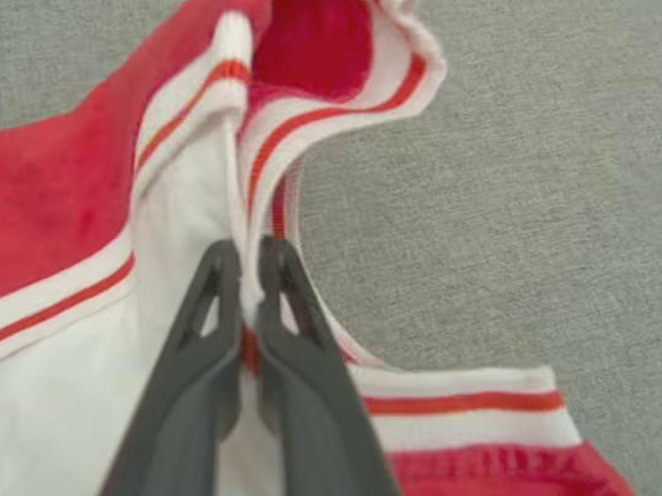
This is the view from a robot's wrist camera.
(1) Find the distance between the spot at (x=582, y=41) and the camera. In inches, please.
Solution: Around 10.5 inches.
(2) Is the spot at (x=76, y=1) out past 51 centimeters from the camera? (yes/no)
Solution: No.
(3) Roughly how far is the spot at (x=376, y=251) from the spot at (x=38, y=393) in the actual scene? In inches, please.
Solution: Just about 4.6 inches.
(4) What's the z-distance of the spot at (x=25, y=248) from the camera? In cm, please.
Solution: That's 17.5 centimeters.
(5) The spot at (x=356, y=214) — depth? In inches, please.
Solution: Maybe 8.5 inches.
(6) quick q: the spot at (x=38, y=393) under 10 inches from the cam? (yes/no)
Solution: Yes.
